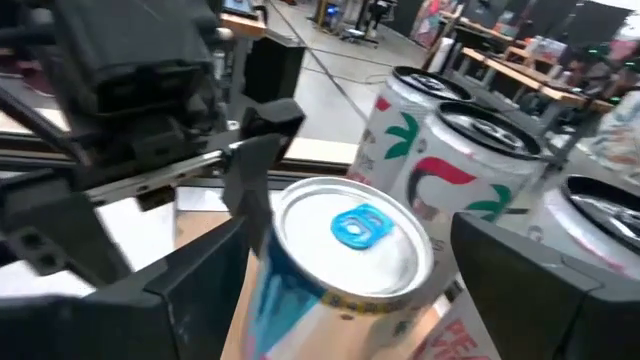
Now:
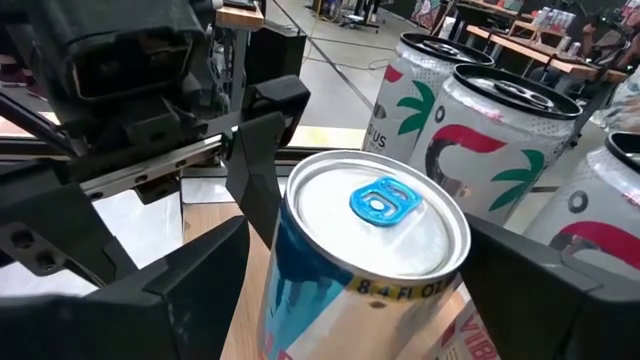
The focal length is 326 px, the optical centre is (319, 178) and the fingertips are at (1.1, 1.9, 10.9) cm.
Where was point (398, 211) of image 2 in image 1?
[372, 236]
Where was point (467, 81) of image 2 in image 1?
[447, 119]
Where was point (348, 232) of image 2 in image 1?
[326, 252]
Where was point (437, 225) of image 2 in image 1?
[405, 250]
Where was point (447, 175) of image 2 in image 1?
[425, 201]
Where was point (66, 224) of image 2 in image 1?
[74, 230]
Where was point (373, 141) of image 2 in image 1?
[362, 163]
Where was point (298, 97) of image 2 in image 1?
[293, 119]
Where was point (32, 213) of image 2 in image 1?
[42, 218]
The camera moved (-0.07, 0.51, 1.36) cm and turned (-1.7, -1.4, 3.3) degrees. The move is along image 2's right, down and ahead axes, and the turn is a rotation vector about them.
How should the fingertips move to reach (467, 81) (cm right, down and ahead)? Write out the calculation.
In image 1: (447, 119)
Lens distortion: small
Without the rotation = (447, 119) rotated by (1.7, 1.4, -3.3) degrees = (453, 101)
Shift in y = 101 - 81 = 20 px
Pixels from centre = 101 - 178 = -77 px
Depth = (focal length * move down - pixels from centre * move ahead) / shift = (326 * 0.51 - (-77) * 1.36) / 20 = (166.26 - (-104.72)) / 20 = 270.98 / 20 = 13.5 cm
Right of the camera = (x - centre x) * depth / focal length = (467 - 319) * 13.5 / 326 = 6.1 cm
Down from the camera = (y - centre y) * depth / focal length = (81 - 178) * 13.5 / 326 = -4.0 cm
Offset = (right, down, depth) - fingertips = (6.1, -4.0, 13.5) - (1.1, 1.9, 10.9) = (5.0, -5.9, 2.6) cm
Is that point where the fingertips would close? no
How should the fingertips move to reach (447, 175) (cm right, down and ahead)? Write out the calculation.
In image 1: (425, 201)
Lens distortion: small
Without the rotation = (425, 201) rotated by (1.7, 1.4, -3.3) degrees = (435, 185)
Shift in x = 435 - 447 = -12 px
Pixels from centre = 435 - 319 = 116 px
Depth = (focal length * move right - pixels from centre * move ahead) / shift = (326 * (-0.07) - 116 * 1.36) / (-12) = (-22.82 - 157.76) / (-12) = -180.58 / (-12) = 15.0 cm
Right of the camera = (x - centre x) * depth / focal length = (447 - 319) * 15.0 / 326 = 5.9 cm
Down from the camera = (y - centre y) * depth / focal length = (175 - 178) * 15.0 / 326 = -0.1 cm
Offset = (right, down, depth) - fingertips = (5.9, -0.1, 15.0) - (1.1, 1.9, 10.9) = (4.8, -2.0, 4.1) cm
Is that point where the fingertips would close? no
